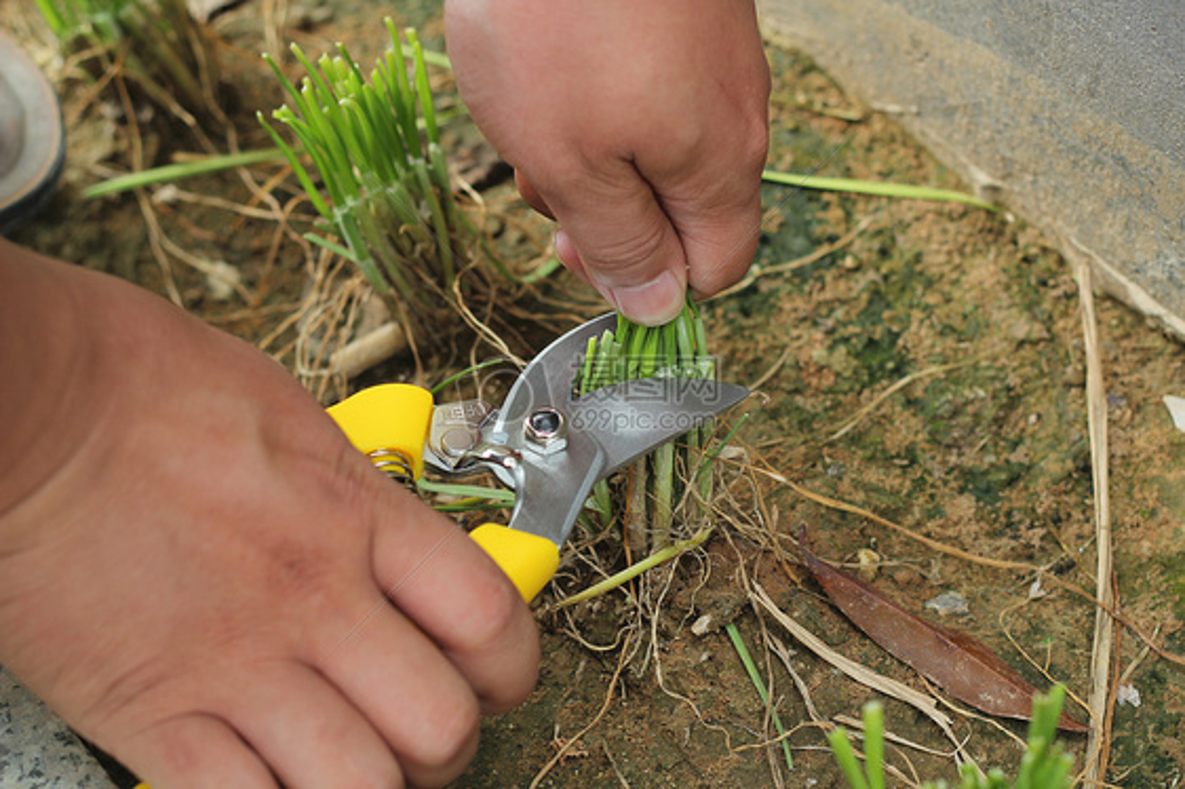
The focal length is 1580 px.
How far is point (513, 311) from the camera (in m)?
0.55
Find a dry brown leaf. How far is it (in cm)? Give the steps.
Position in the image: (933, 648)
Edge pixels: (804, 555), (1086, 730)
Apparent size = √((1086 − 804)² + (730 − 555)²) = 332 px
Real size ≈ 9.6 cm
Depth = focal length × real size ÷ apparent size = 1580 × 9.6 ÷ 332 = 45.7 cm
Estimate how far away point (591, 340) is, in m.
0.44
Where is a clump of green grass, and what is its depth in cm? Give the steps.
Position in the image: (378, 171)
Edge pixels: (338, 45), (433, 311)
Apparent size = √((433 − 338)² + (311 − 45)²) = 282 px
Real size ≈ 9.0 cm
Depth = focal length × real size ÷ apparent size = 1580 × 9.0 ÷ 282 = 50.4 cm
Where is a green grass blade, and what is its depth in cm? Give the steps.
Position in the image: (876, 188)
Edge pixels: (762, 176), (998, 207)
Apparent size = √((998 − 762)² + (207 − 176)²) = 238 px
Real size ≈ 8.6 cm
Depth = focal length × real size ÷ apparent size = 1580 × 8.6 ÷ 238 = 57.1 cm
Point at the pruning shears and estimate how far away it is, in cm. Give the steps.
Position in the image: (532, 444)
Edge pixels: (372, 460), (747, 393)
Apparent size = √((747 − 372)² + (460 − 393)²) = 381 px
Real size ≈ 10.4 cm
Depth = focal length × real size ÷ apparent size = 1580 × 10.4 ÷ 381 = 43.1 cm
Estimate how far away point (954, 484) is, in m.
0.50
